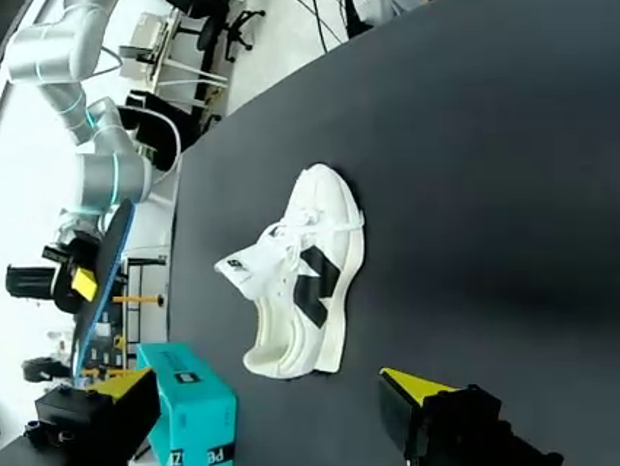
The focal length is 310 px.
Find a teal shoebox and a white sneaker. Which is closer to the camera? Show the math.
Teal shoebox: pixel (193, 431), depth: about 57.9 cm
White sneaker: pixel (296, 272), depth: about 36.5 cm
Compare the depths: 36.5 < 57.9
Answer: white sneaker
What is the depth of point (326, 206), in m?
0.374
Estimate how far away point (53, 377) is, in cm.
209.4
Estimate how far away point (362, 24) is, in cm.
80.7
